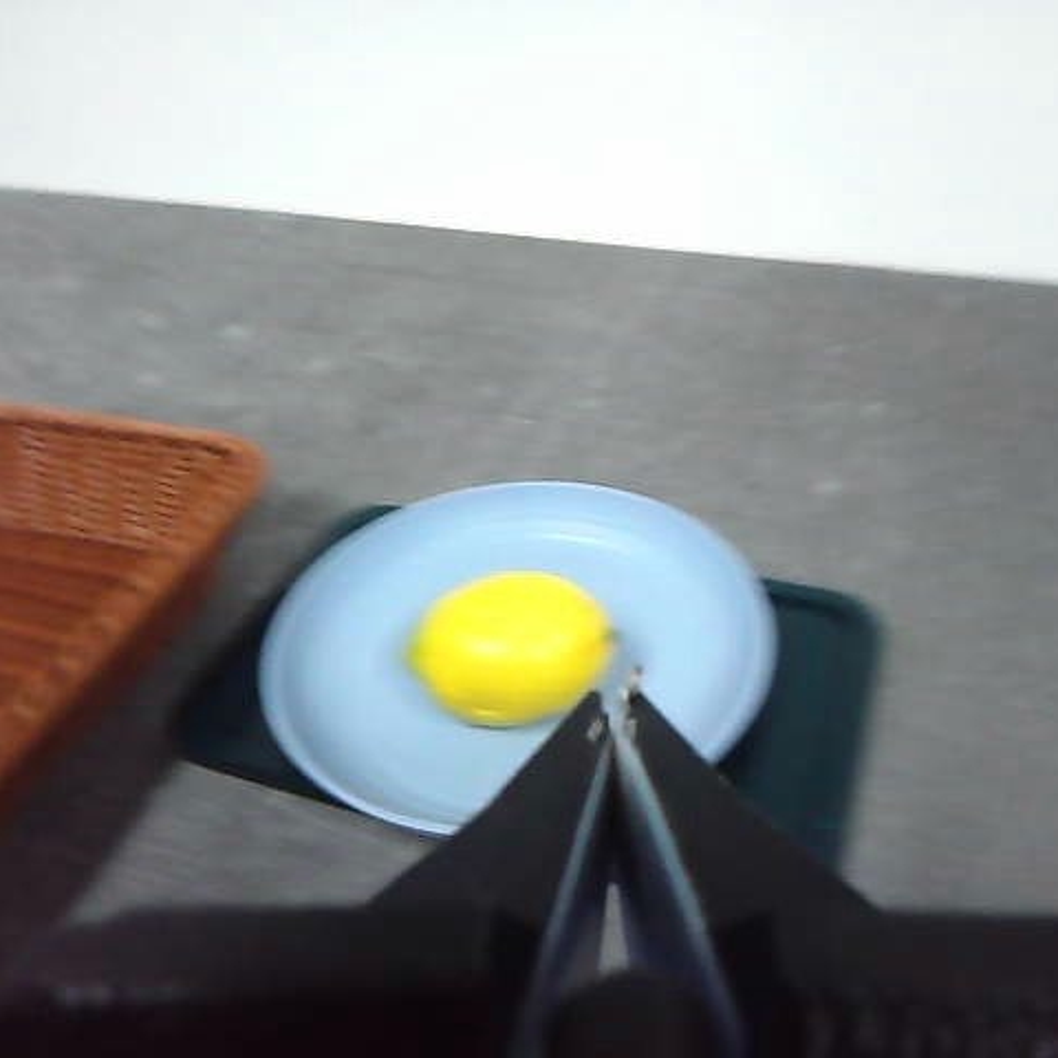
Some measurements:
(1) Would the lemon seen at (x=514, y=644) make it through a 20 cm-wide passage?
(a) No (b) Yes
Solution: (b)
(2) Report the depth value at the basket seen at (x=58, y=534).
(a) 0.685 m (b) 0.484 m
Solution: (b)
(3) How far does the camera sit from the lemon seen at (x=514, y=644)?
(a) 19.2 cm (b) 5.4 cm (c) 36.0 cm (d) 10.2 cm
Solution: (c)
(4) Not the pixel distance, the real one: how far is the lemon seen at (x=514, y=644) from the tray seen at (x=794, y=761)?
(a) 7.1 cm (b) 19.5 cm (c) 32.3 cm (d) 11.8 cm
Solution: (d)
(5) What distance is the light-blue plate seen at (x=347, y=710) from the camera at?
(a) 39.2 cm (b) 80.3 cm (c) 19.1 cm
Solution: (a)
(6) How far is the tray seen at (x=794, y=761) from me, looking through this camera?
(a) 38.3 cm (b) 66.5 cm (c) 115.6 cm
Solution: (a)
